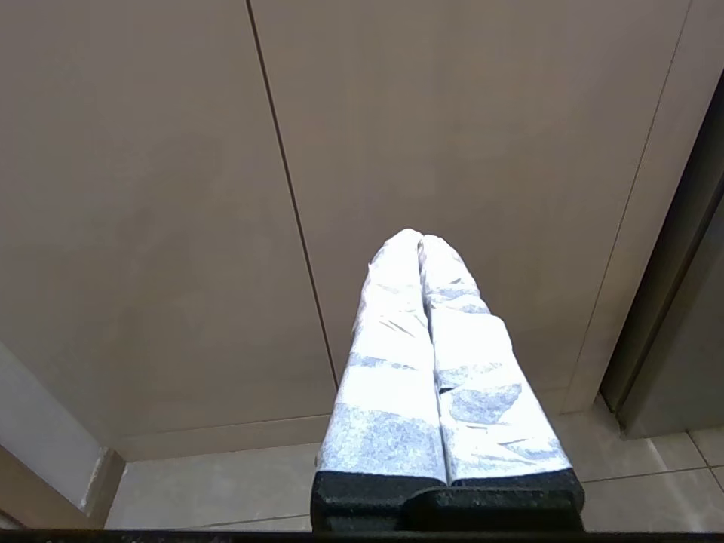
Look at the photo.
1. Guess how far the beige cabinet doors at (434, 151) is from the lens.
1) 162.2 centimeters
2) 60.9 centimeters
3) 99.4 centimeters
4) 37.3 centimeters
2)
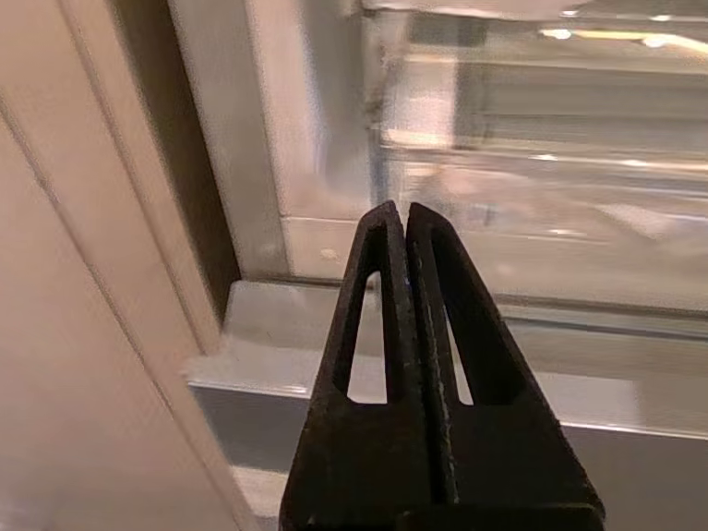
2. Guess how far the fridge drawer at (646, 139) is from the lens.
1) 39.0 centimeters
2) 62.4 centimeters
3) 15.3 centimeters
4) 24.4 centimeters
4)
